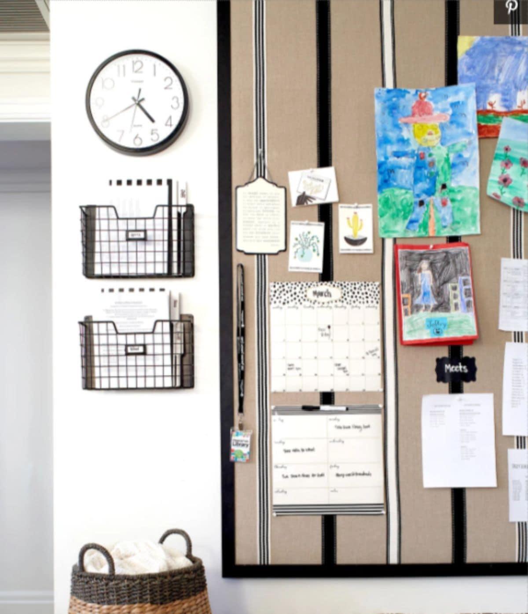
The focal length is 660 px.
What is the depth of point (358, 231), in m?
1.850
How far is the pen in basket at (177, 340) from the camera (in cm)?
180.9
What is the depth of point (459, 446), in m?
1.818
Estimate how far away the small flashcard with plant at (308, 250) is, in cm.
184.3
